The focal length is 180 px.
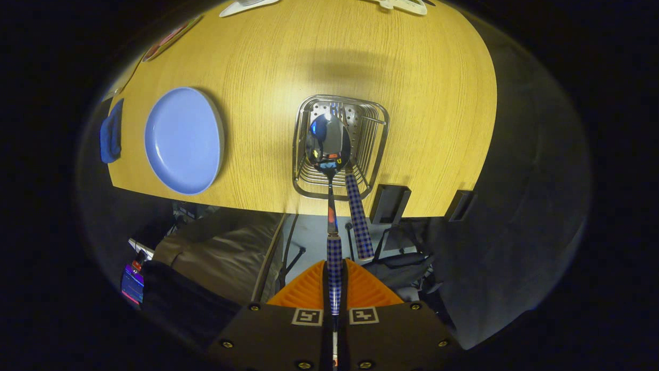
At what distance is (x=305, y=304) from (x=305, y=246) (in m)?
1.442

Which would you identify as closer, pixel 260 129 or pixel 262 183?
pixel 260 129

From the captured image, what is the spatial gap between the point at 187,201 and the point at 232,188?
143mm

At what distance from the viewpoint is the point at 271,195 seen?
28.9 centimetres

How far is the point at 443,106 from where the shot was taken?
0.206m

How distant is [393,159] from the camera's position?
26.0 cm

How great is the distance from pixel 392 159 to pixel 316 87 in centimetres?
16.7

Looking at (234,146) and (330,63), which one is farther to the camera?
(234,146)

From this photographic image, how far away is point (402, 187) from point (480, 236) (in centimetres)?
47.9

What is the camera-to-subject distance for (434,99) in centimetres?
20.2

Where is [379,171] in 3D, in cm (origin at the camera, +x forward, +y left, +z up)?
(27.2, -7.9, 2.6)

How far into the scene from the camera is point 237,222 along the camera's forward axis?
0.512 m

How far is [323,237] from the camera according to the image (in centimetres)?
135.8

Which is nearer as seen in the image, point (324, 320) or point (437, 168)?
point (324, 320)

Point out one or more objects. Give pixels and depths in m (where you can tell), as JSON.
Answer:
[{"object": "spoon", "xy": [328, 145], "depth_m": 0.168}, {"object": "fork", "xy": [360, 216], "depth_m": 0.155}, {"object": "wire cutlery holder", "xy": [376, 149]}, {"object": "grey cushion", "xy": [220, 250], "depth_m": 0.351}, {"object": "blue plate", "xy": [183, 139]}, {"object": "blue cloth", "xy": [111, 134]}]

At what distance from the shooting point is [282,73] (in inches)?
7.41

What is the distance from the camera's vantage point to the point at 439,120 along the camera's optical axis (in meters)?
0.221

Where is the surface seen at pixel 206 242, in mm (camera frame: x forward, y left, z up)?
(361, 330, -169)
